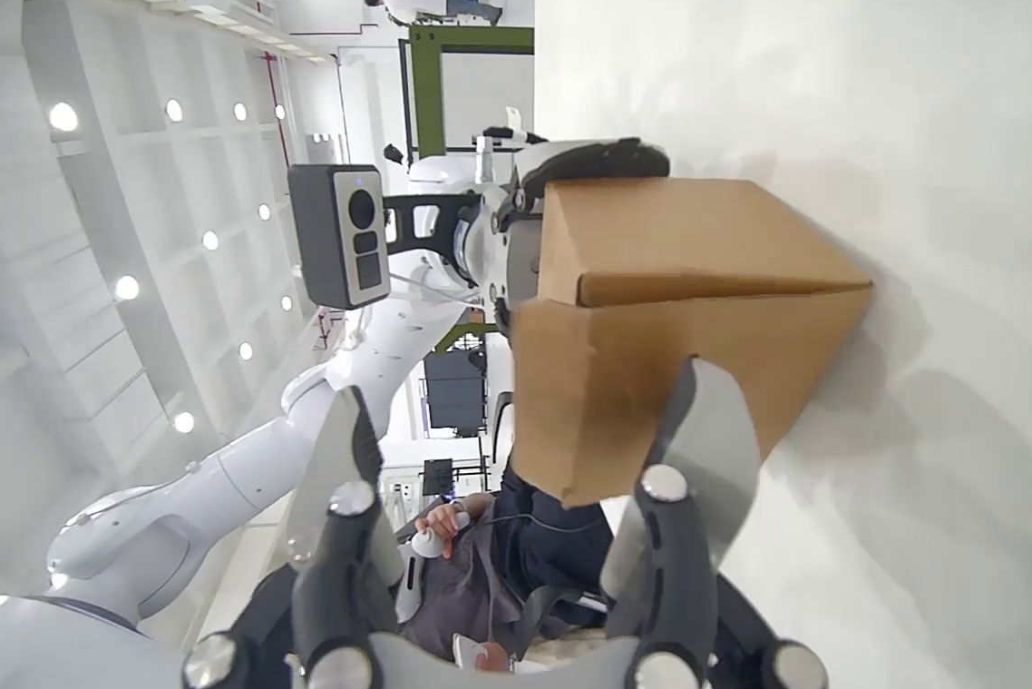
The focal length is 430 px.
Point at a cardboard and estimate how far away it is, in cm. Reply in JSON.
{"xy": [654, 273], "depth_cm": 11.0}
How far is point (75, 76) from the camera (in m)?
3.461
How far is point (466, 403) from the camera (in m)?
5.560
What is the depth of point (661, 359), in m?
0.117
